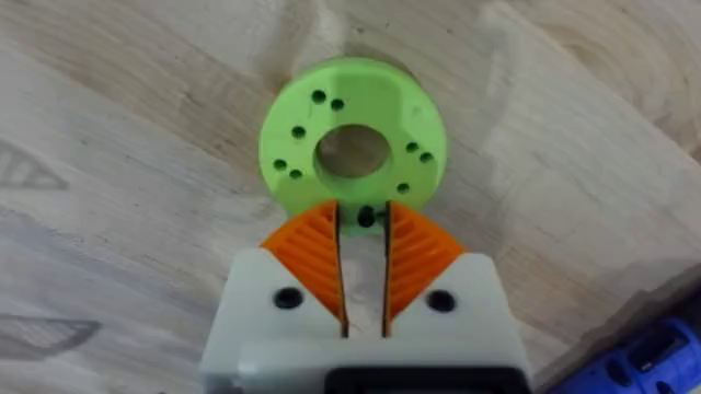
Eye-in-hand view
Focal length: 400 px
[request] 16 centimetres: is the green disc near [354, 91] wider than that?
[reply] no
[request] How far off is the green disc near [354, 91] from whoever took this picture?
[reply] roughly 188 millimetres
